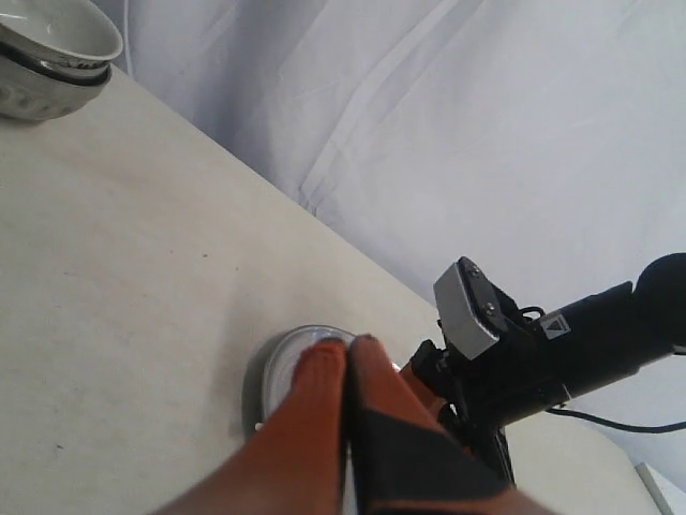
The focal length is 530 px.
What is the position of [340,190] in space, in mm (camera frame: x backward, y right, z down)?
(-764, -2, -63)

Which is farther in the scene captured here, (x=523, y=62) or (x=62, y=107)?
(x=523, y=62)

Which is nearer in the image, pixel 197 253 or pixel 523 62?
pixel 197 253

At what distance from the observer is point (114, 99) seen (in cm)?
56.2

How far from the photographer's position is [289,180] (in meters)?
0.754

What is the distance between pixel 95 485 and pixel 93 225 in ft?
0.651

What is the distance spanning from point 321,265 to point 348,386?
0.545m

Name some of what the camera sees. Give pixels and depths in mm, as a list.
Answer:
- plate [281, 366]: 436 mm
- bowl [54, 48]: 365 mm

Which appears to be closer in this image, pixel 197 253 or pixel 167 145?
pixel 197 253

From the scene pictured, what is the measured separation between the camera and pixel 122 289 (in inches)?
15.02

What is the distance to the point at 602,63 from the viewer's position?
2.244 ft

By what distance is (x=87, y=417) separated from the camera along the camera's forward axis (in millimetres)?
297

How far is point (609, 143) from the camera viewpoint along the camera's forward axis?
28.98 inches

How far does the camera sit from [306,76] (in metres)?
0.680

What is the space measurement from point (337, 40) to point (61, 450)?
536 millimetres

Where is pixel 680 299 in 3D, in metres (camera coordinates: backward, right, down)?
(-0.304, 0.193, 0.038)

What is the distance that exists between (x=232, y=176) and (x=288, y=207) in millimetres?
92

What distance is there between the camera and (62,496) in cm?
26.1
